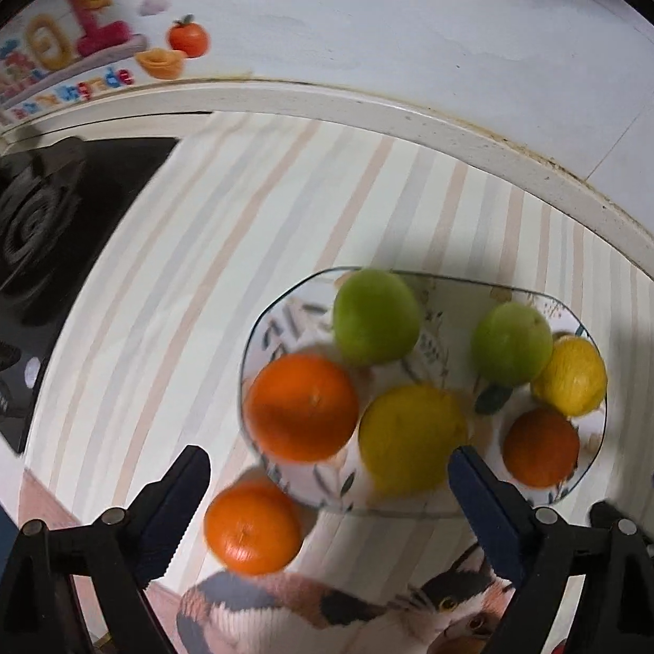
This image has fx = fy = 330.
### To grab the yellow fruit located at x=411, y=428 from the side while staying clear of the orange located at x=300, y=404, approach from its right or left side, camera's view?
[A] right [B] left
A

### Which way should I push the yellow fruit located at x=411, y=428 to get it closer to the orange located at x=300, y=404: right or left, from the camera's view?
[A] right [B] left
B

